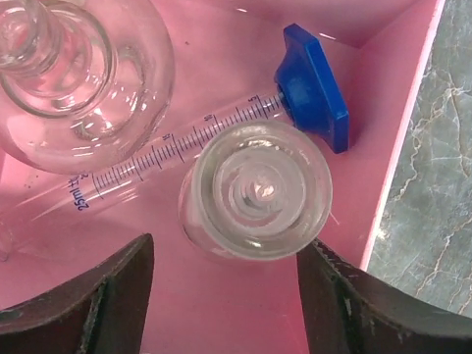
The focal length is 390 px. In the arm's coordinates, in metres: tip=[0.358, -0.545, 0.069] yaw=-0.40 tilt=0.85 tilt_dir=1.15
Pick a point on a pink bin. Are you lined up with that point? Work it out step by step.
Pink bin: pixel (225, 325)
Where the gripper would land if lowered straight down: (223, 228)
Offset right in the picture: about -0.001 m
Offset up in the picture: about -0.039 m
Picture right, in the arm's axes = (cos(yaw), sin(yaw)) = (cos(-0.40), sin(-0.40)) = (0.921, -0.389)
Picture up, in the arm's axes = (-sin(yaw), cos(yaw)) = (0.389, 0.921)
Move = offset right * picture right + offset up * picture up = -0.001 * (0.921, -0.389) + (-0.039) * (0.389, 0.921) = (-0.016, -0.036) m
New position = tip + move = (0.358, -0.545) + (-0.016, -0.036) = (0.342, -0.581) m
Length of the move = sqrt((-0.016)^2 + (-0.036)^2) = 0.039 m
Lined up (within 0.02 m)? 0.039 >= 0.02, so no
